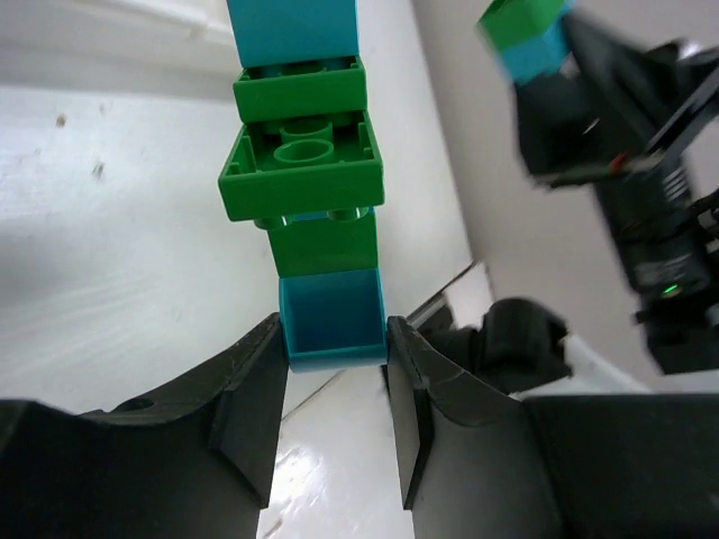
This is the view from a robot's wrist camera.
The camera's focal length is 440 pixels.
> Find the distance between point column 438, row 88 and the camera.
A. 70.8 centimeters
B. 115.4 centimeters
A
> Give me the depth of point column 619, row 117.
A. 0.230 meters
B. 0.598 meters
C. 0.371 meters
A
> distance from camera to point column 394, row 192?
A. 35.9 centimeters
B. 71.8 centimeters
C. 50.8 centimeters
C
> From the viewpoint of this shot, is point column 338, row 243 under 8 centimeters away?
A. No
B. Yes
A
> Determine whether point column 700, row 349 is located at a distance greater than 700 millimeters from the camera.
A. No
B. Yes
A
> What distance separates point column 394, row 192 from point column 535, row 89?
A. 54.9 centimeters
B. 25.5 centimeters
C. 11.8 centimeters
B
